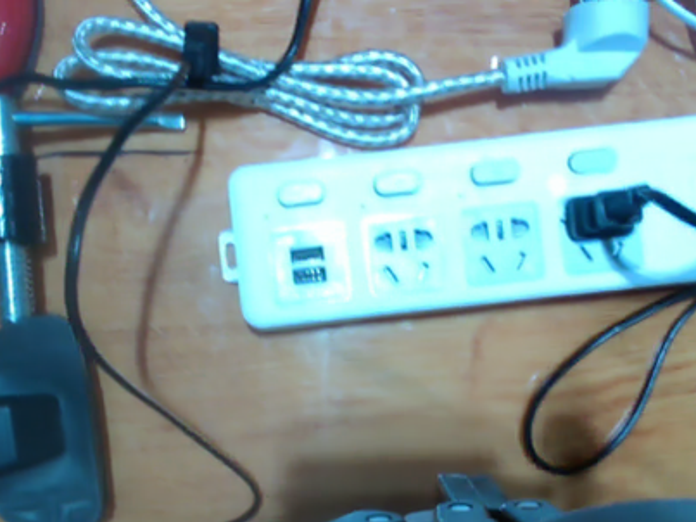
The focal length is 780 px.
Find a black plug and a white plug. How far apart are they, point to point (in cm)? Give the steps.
Black plug: at (603, 215), depth ≈ 31.4 cm
White plug: at (588, 63), depth ≈ 34.2 cm
Offset across the image ≈ 7.0 cm
Depth offset = 34.2 − 31.4 = 2.8 cm
Distance = √(offset across the image² + depth offset²) = √(7.0² + 2.8²) = 7.5 cm
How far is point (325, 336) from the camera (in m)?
0.364
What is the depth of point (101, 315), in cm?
36.4
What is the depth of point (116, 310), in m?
0.365
